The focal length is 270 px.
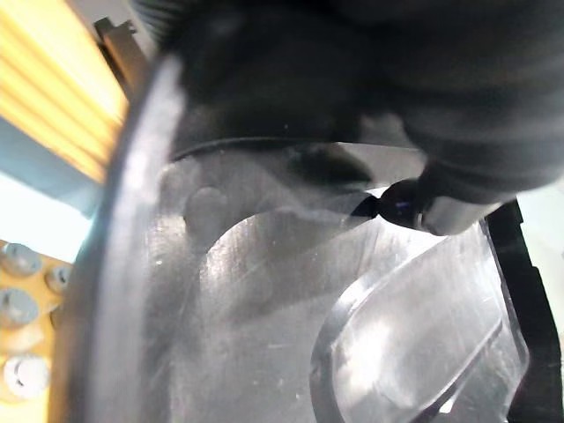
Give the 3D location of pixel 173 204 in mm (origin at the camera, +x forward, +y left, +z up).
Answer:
(77, 34, 4)

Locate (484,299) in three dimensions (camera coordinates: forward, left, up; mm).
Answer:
(167, -120, -50)

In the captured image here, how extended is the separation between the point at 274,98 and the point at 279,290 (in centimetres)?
5.5

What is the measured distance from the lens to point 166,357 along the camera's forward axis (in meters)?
0.071

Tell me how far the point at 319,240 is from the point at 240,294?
0.103 feet

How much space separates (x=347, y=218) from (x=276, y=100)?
0.048 m

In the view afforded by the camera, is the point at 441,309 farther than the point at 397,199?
Yes

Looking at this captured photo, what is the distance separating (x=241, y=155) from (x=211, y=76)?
0.078 ft

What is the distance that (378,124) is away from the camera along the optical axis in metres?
0.077

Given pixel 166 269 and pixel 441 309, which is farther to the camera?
pixel 441 309

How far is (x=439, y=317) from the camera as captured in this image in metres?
0.138

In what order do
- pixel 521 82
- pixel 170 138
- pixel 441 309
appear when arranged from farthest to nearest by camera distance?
pixel 441 309, pixel 170 138, pixel 521 82

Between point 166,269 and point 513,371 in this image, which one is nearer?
point 166,269

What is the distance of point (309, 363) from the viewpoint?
3.50 inches

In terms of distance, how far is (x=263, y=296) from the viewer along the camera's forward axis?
0.264 ft

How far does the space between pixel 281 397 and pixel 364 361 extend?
0.038 m

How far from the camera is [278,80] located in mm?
64

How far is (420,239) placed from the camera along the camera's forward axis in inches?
4.98

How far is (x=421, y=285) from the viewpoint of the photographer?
128 mm

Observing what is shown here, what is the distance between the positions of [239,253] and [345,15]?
60 mm

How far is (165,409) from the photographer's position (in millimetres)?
89

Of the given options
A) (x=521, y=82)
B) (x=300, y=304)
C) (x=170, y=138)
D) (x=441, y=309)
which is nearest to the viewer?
(x=521, y=82)

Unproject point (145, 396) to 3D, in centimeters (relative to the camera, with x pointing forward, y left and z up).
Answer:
(8.4, 4.6, -5.6)
